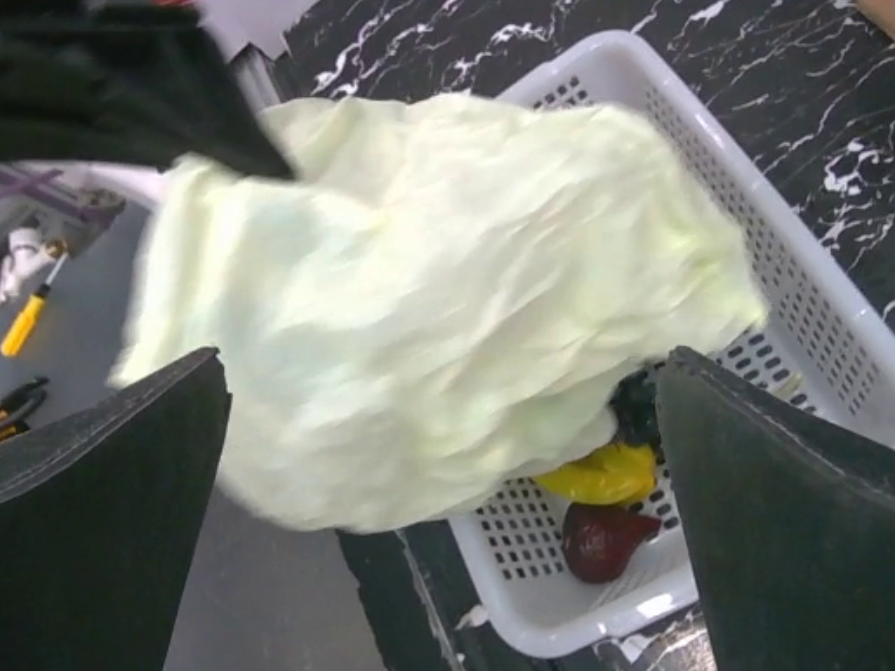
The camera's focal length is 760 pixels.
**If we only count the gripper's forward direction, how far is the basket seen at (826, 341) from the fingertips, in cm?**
The basket seen at (826, 341) is 16.1 centimeters ahead.

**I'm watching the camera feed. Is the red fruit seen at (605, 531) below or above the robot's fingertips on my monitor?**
The red fruit seen at (605, 531) appears below the robot's fingertips in the shot.

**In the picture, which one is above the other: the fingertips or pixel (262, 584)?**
In the picture, the fingertips are above pixel (262, 584).

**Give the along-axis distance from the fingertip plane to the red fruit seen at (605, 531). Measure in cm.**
Approx. 9.2 centimeters.

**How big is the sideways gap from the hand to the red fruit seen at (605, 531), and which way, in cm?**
Estimate: 10.0 centimeters to the right.

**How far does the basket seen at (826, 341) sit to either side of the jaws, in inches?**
Roughly 8.8 inches to the right.

